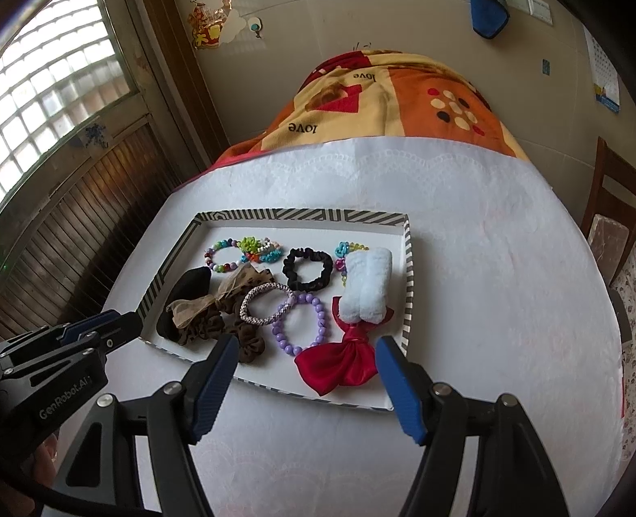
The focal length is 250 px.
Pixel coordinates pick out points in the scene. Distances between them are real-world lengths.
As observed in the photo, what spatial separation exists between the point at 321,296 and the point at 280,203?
6.71 inches

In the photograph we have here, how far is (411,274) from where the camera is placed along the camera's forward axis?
0.790 ft

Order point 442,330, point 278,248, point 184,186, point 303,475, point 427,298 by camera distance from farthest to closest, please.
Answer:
1. point 184,186
2. point 278,248
3. point 427,298
4. point 442,330
5. point 303,475

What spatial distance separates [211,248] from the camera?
0.358m

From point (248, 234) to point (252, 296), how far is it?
13.2cm

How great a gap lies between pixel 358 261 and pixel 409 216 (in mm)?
132

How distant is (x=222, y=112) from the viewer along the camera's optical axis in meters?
0.680

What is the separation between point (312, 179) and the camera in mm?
376

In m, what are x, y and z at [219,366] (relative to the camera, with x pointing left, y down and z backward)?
(0.039, 0.043, -0.087)

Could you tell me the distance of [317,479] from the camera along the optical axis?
154 mm

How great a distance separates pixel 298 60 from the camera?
0.520m

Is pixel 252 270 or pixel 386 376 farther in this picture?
pixel 252 270

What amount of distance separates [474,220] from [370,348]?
250mm

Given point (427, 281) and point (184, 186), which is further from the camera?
point (184, 186)

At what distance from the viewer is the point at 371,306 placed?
20.9 centimetres

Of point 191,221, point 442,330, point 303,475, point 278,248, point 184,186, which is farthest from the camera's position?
point 184,186

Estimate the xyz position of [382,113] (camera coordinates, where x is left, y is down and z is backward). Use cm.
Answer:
(-12.1, -26.6, -38.9)

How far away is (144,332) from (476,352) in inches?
16.14

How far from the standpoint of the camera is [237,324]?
0.254 meters

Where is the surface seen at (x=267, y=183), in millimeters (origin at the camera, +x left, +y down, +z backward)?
(83, -126, -398)

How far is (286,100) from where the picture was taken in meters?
0.626

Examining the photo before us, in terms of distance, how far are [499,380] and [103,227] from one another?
74.3 centimetres

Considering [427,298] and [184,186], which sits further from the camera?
[184,186]
